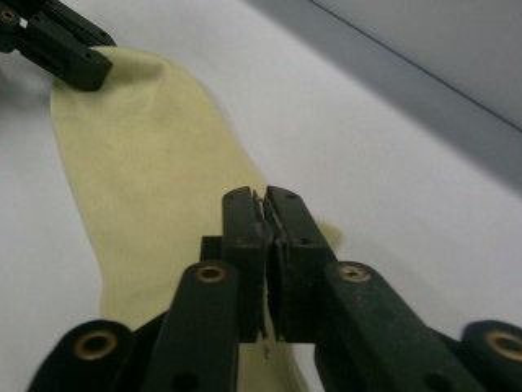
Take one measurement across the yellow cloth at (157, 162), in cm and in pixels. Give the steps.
Actual size ≈ 8.0 cm
Opposite edges: (82, 213), (221, 121)
Apparent size = √((221 − 82)² + (213 − 121)²) = 167 px
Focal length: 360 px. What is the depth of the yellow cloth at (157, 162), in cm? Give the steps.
Depth = focal length × actual size / apparent size = 360 × 8.0 / 167 = 17.2 cm
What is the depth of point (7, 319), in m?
0.147
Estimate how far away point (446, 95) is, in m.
0.171
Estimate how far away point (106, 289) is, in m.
0.129
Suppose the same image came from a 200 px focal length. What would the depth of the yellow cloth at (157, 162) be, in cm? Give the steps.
Depth = focal length × actual size / apparent size = 200 × 8.0 / 167 = 9.6 cm
